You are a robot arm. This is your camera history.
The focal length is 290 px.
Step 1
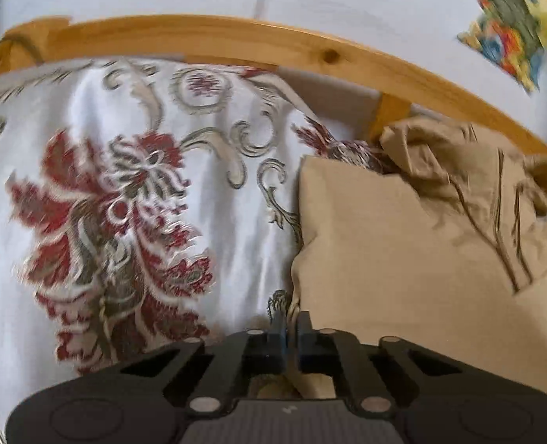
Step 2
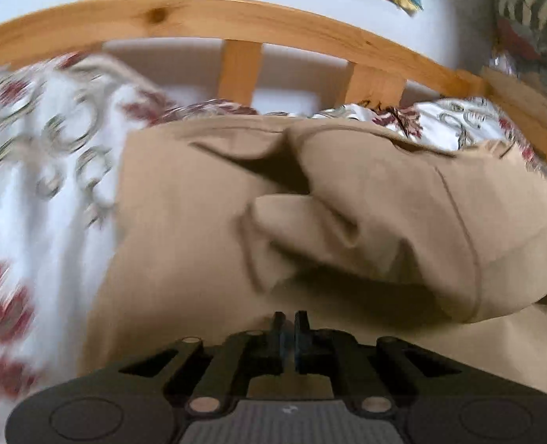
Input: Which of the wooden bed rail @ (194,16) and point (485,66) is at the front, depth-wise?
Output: wooden bed rail @ (194,16)
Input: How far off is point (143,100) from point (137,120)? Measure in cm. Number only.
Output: 3.1
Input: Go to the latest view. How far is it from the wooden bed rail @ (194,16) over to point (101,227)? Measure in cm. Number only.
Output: 24.8
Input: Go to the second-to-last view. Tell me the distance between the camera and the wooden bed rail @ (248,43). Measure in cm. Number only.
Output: 30.4
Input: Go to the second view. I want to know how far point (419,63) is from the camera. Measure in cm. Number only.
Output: 40.6
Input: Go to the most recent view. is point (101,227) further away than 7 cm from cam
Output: Yes
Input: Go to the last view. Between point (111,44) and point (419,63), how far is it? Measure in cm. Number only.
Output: 46.2
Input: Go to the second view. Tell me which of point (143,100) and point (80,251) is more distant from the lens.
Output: point (143,100)
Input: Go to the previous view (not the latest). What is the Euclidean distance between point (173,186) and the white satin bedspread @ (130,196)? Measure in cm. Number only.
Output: 3.4
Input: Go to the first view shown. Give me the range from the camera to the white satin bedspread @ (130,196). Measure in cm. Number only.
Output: 17.5
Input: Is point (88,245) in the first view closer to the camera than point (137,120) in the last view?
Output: Yes
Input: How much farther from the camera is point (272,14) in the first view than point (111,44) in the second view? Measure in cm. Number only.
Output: 9.4
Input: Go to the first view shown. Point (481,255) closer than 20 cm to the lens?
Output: No
